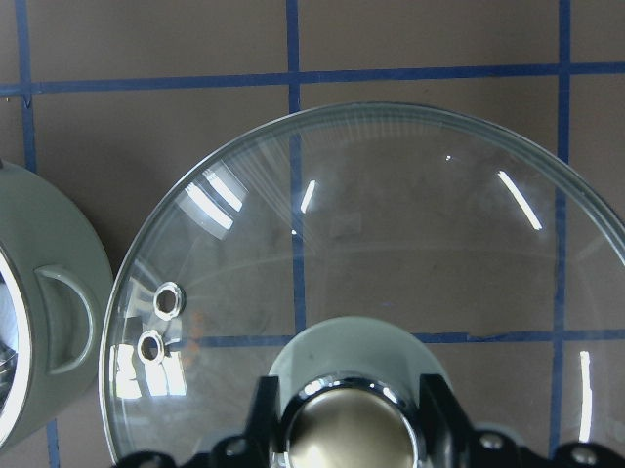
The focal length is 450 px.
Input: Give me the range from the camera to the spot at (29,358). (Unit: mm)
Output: 287 mm
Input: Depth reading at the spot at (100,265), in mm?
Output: 366 mm
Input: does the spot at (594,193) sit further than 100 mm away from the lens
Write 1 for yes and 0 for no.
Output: 1
